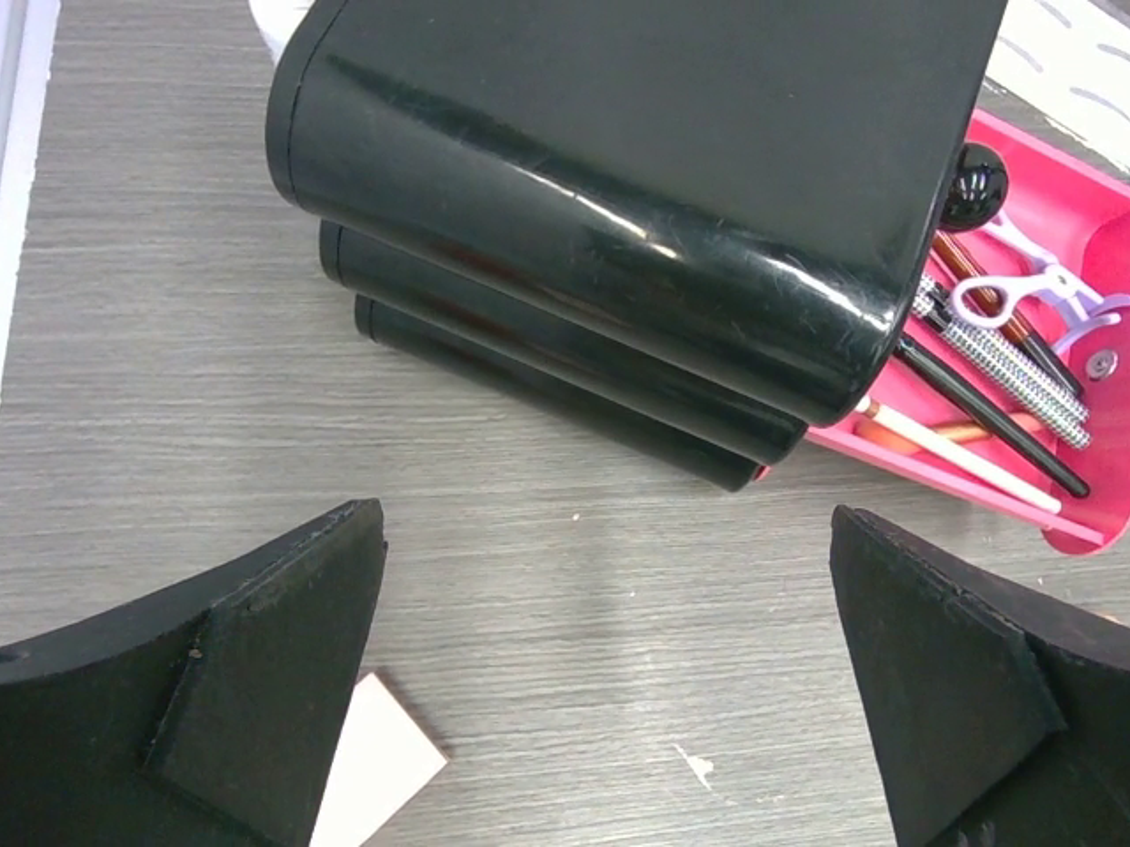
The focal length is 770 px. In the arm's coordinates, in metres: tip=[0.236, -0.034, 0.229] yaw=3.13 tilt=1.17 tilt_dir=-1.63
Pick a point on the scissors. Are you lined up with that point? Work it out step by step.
Scissors: at (1051, 283)
Spot straight below the gripper: (562, 601)
Gap right in the picture ≈ 0.218 m
Gap up in the picture ≈ 0.139 m
Picture right, in the arm's axes = (cos(yaw), sin(yaw)) = (cos(3.13), sin(3.13)) = (-1.000, 0.012)
Picture up, in the arm's axes = (-sin(yaw), cos(yaw)) = (-0.012, -1.000)
Move = gap right · picture right + gap up · picture up = 0.218 · (-1.000, 0.012) + 0.139 · (-0.012, -1.000) = (-0.220, -0.136) m
Goal = tip + move = (0.236, -0.034) + (-0.220, -0.136) = (0.016, -0.170) m
Distance to move = √((-0.220)² + (-0.136)²) = 0.259 m
Lined up (within 0.02 m)? 0.259 ≥ 0.02, so no
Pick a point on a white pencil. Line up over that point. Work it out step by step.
White pencil: at (906, 427)
Spot straight below the gripper: (562, 601)
Gap right in the picture ≈ 0.135 m
Gap up in the picture ≈ 0.064 m
Picture right, in the arm's axes = (cos(yaw), sin(yaw)) = (cos(3.13), sin(3.13)) = (-1.000, 0.012)
Picture up, in the arm's axes = (-sin(yaw), cos(yaw)) = (-0.012, -1.000)
Move = gap right · picture right + gap up · picture up = 0.135 · (-1.000, 0.012) + 0.064 · (-0.012, -1.000) = (-0.136, -0.062) m
Goal = tip + move = (0.236, -0.034) + (-0.136, -0.062) = (0.100, -0.096) m
Distance to move = √((-0.136)² + (-0.062)²) = 0.149 m
Already lined up (within 0.02 m)? 0.149 ≥ 0.02, so no
